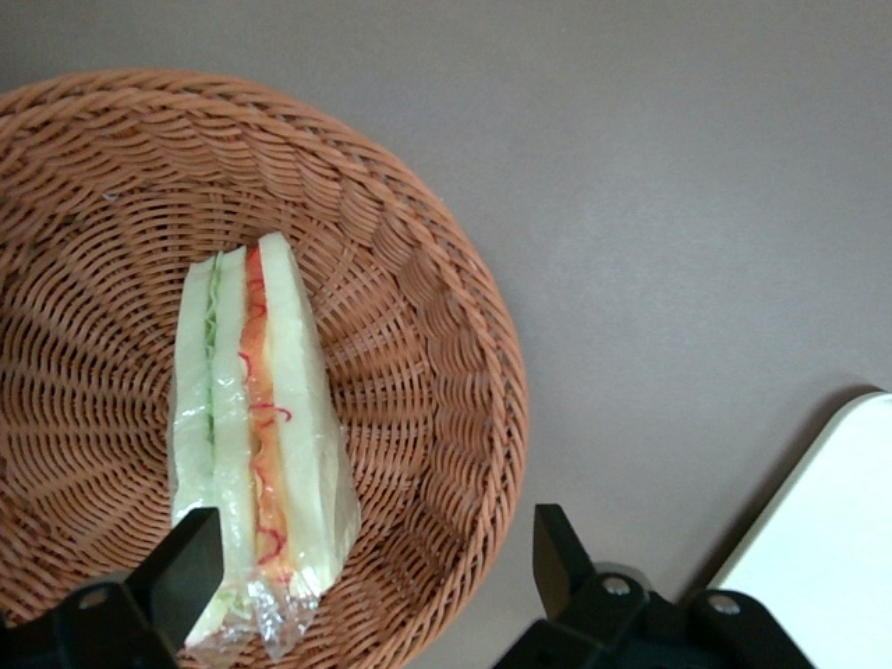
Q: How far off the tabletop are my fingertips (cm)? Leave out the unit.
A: 12.8
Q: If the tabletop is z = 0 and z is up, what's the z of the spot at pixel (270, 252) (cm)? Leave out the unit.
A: 4.4
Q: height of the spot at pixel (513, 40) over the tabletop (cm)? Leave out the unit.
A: 0.0
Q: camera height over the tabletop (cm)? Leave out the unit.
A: 27.8
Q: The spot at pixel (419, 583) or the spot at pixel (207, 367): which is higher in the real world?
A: spot at pixel (207, 367)
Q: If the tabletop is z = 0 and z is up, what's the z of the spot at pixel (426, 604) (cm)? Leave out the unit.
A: 5.4
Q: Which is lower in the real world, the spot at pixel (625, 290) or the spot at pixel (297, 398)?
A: spot at pixel (625, 290)
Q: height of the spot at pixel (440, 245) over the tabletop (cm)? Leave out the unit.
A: 5.4
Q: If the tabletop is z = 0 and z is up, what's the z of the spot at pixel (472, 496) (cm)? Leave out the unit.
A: 4.8
